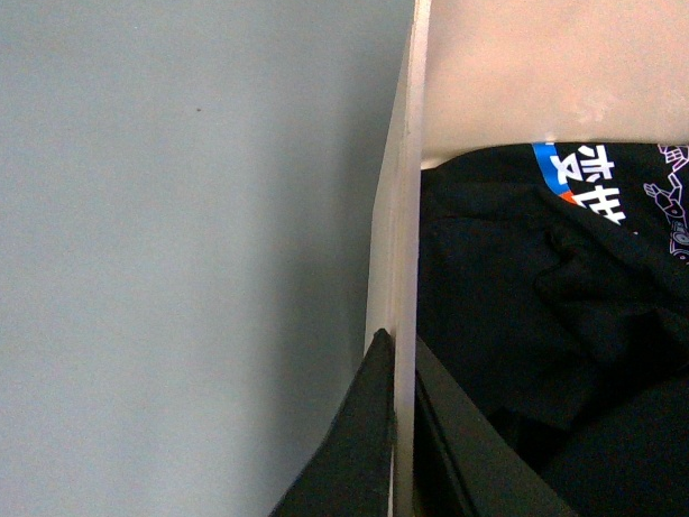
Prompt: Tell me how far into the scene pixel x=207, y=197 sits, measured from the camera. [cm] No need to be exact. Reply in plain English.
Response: Pixel x=207, y=197 appears at a camera distance of 32 cm.

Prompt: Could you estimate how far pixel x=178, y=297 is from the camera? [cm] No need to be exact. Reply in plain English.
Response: Pixel x=178, y=297 is at a depth of 31 cm.

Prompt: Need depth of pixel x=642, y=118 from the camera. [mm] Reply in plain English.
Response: The distance from the camera to pixel x=642, y=118 is 243 mm.

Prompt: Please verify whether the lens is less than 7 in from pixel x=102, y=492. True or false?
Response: false

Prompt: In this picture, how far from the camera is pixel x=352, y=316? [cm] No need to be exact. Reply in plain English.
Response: From the lens, pixel x=352, y=316 is about 30 cm away.

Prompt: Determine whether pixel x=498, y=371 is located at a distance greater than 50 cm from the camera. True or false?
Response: false

